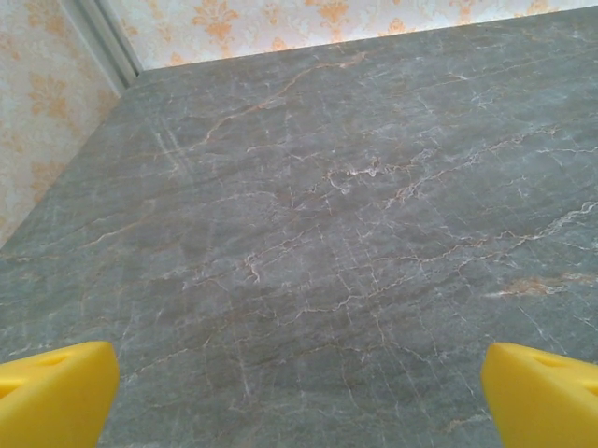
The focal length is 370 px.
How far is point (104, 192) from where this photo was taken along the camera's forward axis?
0.319 m

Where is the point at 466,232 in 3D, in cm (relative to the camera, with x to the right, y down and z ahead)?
(10.1, 0.5, 21.5)

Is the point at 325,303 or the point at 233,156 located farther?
the point at 233,156

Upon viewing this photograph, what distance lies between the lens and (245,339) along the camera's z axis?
0.202 m

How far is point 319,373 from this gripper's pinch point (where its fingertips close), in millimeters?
97

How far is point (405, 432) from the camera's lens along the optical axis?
158 mm

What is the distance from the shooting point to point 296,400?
17.6 cm

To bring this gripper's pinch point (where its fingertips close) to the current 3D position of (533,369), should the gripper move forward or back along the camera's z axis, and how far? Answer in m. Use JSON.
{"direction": "back", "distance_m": 0.018}

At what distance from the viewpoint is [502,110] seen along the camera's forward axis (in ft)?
0.913

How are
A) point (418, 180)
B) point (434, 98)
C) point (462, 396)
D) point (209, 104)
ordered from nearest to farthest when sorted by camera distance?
point (462, 396)
point (418, 180)
point (434, 98)
point (209, 104)

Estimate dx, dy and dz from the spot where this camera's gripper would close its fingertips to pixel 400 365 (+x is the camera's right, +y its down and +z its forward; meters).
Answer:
(0.050, 0.033, 0.082)

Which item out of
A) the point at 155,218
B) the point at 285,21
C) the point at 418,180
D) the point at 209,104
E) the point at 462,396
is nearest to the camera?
the point at 462,396

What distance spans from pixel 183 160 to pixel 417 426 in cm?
26.8

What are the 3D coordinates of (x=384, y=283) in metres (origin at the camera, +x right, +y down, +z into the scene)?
(0.050, 0.033, 0.206)

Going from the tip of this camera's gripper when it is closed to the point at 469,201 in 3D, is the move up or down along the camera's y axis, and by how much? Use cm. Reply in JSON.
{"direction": "up", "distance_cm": 5.0}

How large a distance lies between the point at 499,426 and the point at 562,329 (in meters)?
0.113

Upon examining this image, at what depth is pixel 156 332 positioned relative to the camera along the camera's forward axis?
0.709ft

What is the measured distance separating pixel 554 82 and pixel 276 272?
26.5cm

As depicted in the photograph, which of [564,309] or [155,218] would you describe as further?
[155,218]

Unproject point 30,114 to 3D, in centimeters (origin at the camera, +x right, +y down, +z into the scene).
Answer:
(-27.5, -11.5, 37.9)

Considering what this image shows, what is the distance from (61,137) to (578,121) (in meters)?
0.491

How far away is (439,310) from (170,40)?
1.513ft

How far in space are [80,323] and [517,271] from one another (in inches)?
10.25

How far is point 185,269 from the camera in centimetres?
24.3

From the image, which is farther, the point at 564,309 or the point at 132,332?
the point at 132,332

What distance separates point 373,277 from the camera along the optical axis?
210 mm

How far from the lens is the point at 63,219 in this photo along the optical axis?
1.005 feet
